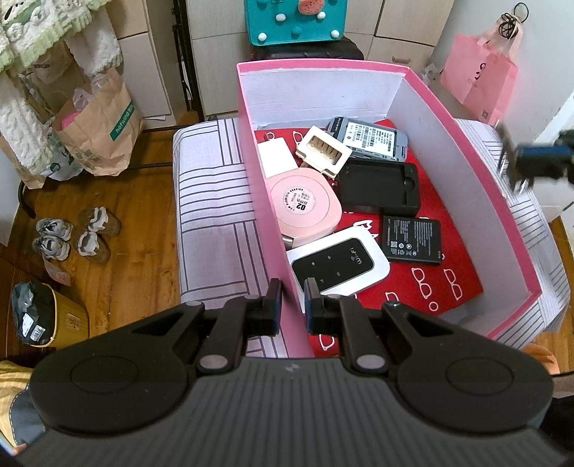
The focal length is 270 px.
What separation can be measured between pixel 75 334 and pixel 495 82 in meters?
1.662

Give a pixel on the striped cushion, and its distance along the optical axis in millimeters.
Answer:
(212, 201), 273 millimeters

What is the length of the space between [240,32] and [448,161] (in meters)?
0.848

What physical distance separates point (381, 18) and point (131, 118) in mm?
1045

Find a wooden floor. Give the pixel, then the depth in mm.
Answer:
(136, 201), 1009 mm

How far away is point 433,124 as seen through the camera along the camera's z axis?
25.1 cm

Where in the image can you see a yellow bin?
(47, 316)

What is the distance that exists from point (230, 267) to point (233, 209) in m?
0.061

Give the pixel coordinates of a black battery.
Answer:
(413, 241)

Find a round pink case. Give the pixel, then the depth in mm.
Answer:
(305, 207), 244 mm

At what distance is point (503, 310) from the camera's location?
0.592 ft

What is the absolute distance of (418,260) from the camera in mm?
234

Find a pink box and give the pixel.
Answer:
[266,216]

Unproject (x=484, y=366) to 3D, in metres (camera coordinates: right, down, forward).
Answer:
(0.051, 0.037, 0.048)

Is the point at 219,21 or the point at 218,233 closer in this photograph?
the point at 218,233

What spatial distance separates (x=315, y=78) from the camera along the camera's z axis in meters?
0.260

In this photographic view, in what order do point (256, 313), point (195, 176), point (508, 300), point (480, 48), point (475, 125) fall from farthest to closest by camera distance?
point (480, 48)
point (475, 125)
point (195, 176)
point (508, 300)
point (256, 313)

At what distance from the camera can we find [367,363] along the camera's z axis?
58 millimetres

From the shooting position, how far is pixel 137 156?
110.8cm

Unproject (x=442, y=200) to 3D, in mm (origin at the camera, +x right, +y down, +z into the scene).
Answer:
(173, -25, 266)

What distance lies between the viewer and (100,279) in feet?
2.760

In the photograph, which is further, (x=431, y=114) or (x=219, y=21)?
(x=219, y=21)

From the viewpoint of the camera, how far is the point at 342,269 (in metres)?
0.229
